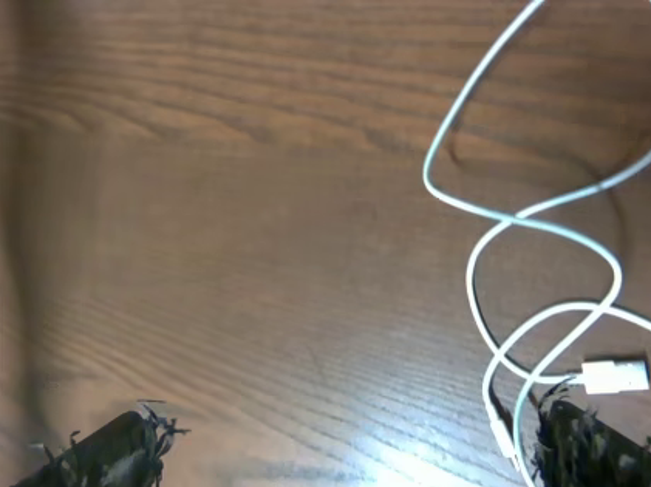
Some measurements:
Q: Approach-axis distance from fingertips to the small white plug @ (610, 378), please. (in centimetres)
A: 12 centimetres.
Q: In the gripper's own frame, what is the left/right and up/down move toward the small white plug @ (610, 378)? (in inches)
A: Right by 5 inches, then down by 3 inches.
